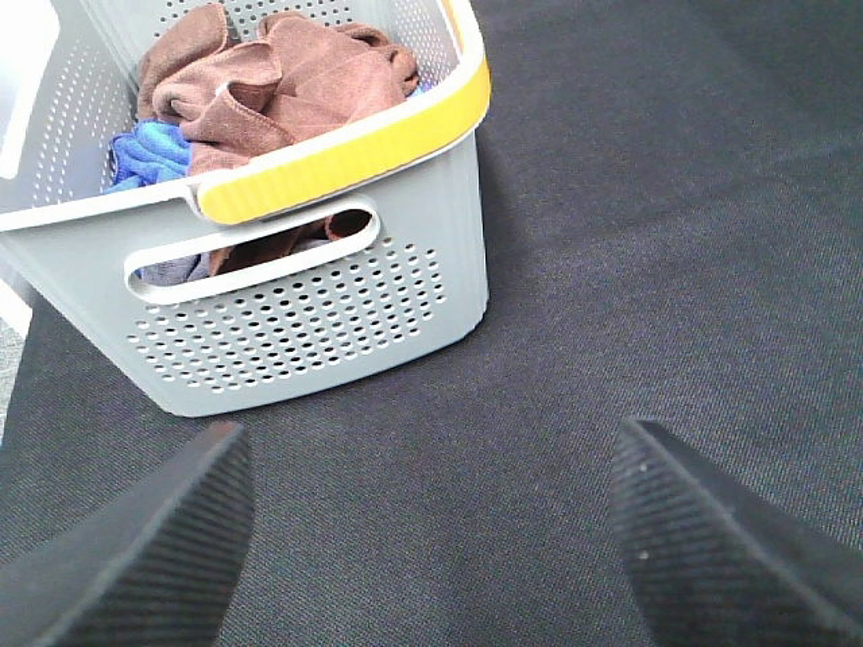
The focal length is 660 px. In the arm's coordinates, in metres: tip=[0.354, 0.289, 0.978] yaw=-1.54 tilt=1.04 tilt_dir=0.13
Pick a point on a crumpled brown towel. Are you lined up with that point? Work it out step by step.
Crumpled brown towel: at (271, 80)
Going straight down, the gripper lands: below the picture
Gap right in the picture ≈ -0.135 m
Gap up in the picture ≈ 0.366 m
Picture right, in the arm's axes = (cos(yaw), sin(yaw)) = (cos(-1.54), sin(-1.54)) = (0.031, -1.000)
Picture up, in the arm's axes = (-sin(yaw), cos(yaw)) = (1.000, 0.031)
Move = gap right × picture right + gap up × picture up = -0.135 × (0.031, -1.000) + 0.366 × (1.000, 0.031) = (0.362, 0.146) m
Target = tip + move = (0.354, 0.289) + (0.362, 0.146) = (0.716, 0.435) m
Length of the move = √(0.362² + 0.146²) = 0.390 m
Lined up (within 0.02 m)? 0.390 ≥ 0.02, so no
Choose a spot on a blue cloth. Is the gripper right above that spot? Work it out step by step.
Blue cloth: at (142, 144)
Going straight down, the gripper lands: below the picture
Gap right in the picture ≈ -0.233 m
Gap up in the picture ≈ 0.335 m
Picture right, in the arm's axes = (cos(yaw), sin(yaw)) = (cos(-1.54), sin(-1.54)) = (0.031, -1.000)
Picture up, in the arm's axes = (-sin(yaw), cos(yaw)) = (1.000, 0.031)
Move = gap right × picture right + gap up × picture up = -0.233 × (0.031, -1.000) + 0.335 × (1.000, 0.031) = (0.328, 0.243) m
Target = tip + move = (0.354, 0.289) + (0.328, 0.243) = (0.682, 0.532) m
Length of the move = √(0.328² + 0.243²) = 0.408 m
Lined up (within 0.02 m)? 0.408 ≥ 0.02, so no
